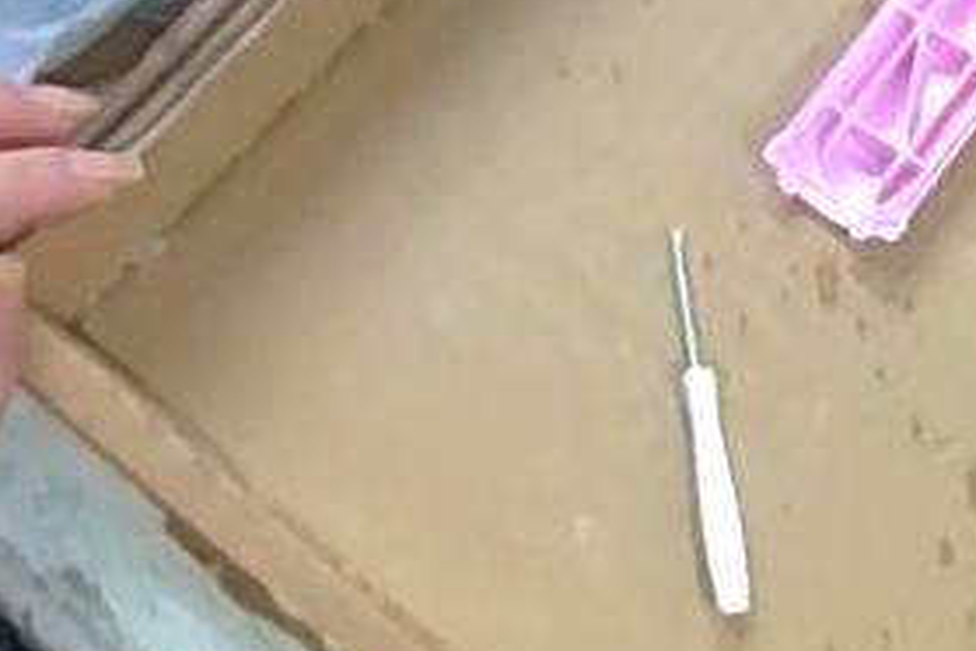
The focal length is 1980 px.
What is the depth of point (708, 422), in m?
0.420
